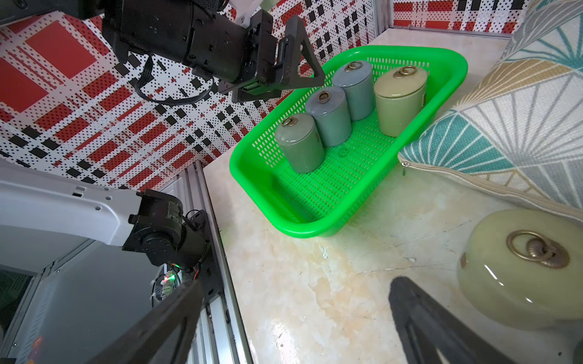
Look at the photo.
How far from the camera would you say the blue-grey canister seen at column 328, row 119 is? In centimetres, please.
38.4 centimetres
Measure the gap from the fingertips to the pale green tea canister seen at column 520, row 271. In centimetres, please.
18.9 centimetres
In the wrist image, what vertical offset does the blue-grey canister seen at column 328, row 119 have from the end effector's pointing axis? In centimetres, please.
up: 1.0 centimetres
How much do the fingers need to go left or right to get in line with the blue-grey canister seen at column 328, row 119? In centimetres, please.
right: 6.6 centimetres
